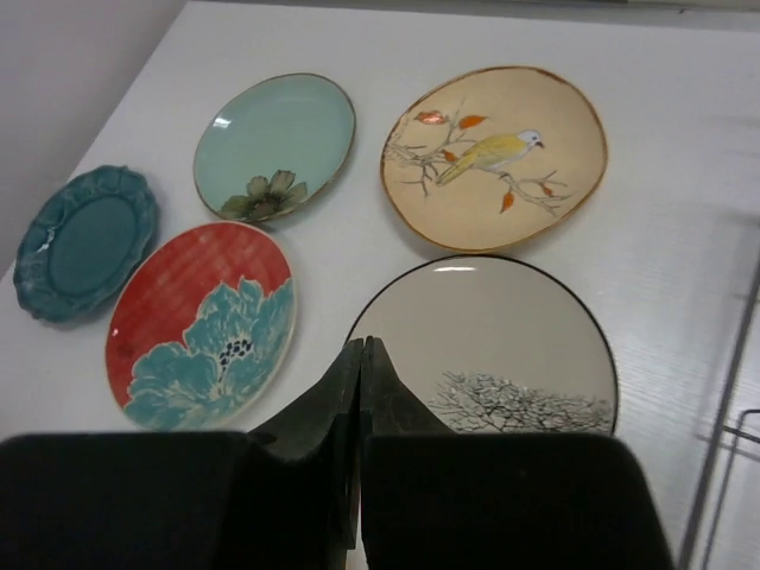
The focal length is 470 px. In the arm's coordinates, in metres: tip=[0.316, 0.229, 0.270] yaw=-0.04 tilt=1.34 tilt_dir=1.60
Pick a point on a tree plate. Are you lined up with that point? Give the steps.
Tree plate: pixel (499, 331)
Where the gripper would land, going straight down: (474, 447)
Offset right in the picture ≈ 0.030 m
Offset up in the picture ≈ 0.086 m
Picture right, in the arm's axes = (cos(yaw), sin(yaw)) = (cos(-0.04), sin(-0.04)) = (0.999, -0.040)
Picture up, in the arm's axes = (-sin(yaw), cos(yaw)) = (0.040, 0.999)
Move = offset right × picture right + offset up × picture up = 0.030 × (0.999, -0.040) + 0.086 × (0.040, 0.999) = (0.033, 0.085) m
Target = tip + move = (0.316, 0.229) + (0.033, 0.085) = (0.349, 0.314) m
Length of the move = √(0.033² + 0.085²) = 0.091 m
Lined up (within 0.02 m)? 0.091 ≥ 0.02, so no
